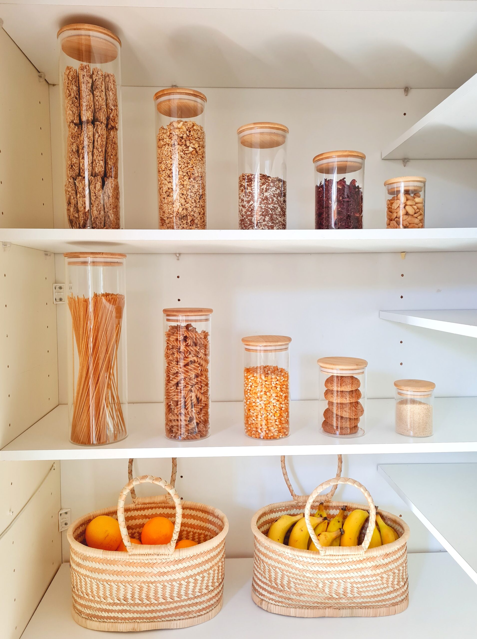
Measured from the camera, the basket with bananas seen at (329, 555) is 113.4 cm away.
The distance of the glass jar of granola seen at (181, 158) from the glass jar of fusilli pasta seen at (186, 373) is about 34.6 cm.
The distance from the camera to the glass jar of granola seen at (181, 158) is 105.4 cm.
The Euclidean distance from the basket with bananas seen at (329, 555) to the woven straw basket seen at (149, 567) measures 30.4 cm.
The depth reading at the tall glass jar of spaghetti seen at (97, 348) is 107.0 cm.
